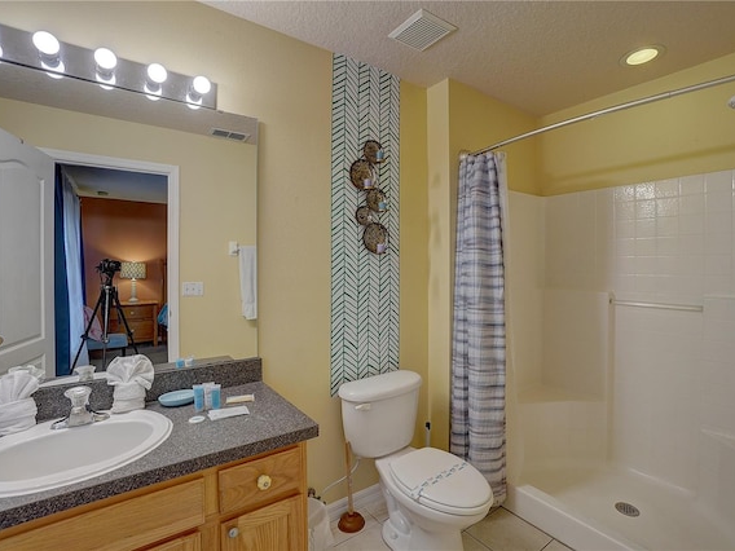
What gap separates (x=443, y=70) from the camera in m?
2.05

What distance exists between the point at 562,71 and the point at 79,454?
2779 millimetres

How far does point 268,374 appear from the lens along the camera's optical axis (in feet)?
5.70

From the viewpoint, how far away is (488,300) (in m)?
2.00

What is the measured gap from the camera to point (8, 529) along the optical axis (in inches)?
31.2

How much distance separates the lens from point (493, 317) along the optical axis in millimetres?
2001

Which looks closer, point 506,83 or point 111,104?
point 111,104

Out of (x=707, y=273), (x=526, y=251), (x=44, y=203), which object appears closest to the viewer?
(x=44, y=203)

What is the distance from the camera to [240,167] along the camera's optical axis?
64.2 inches

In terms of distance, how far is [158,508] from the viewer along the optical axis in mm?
955

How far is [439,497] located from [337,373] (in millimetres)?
755

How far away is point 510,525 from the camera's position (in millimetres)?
1872

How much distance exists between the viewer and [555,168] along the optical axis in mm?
2644

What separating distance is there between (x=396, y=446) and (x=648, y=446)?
1583 mm

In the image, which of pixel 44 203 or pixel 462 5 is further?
pixel 462 5

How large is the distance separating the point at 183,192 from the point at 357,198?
33.7 inches

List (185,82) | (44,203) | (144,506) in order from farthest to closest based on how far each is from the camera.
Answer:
(185,82)
(44,203)
(144,506)

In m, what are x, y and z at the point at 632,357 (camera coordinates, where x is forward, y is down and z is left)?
(2.24, 0.52, -1.66)

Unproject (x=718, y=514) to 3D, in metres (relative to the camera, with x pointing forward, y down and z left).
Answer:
(1.79, 1.21, -1.78)

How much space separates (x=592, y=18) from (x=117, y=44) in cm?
196

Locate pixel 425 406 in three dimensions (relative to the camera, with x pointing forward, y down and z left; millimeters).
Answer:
(2261, 816, -362)

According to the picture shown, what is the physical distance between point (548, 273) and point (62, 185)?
9.20 feet

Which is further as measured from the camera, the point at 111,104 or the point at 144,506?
the point at 111,104
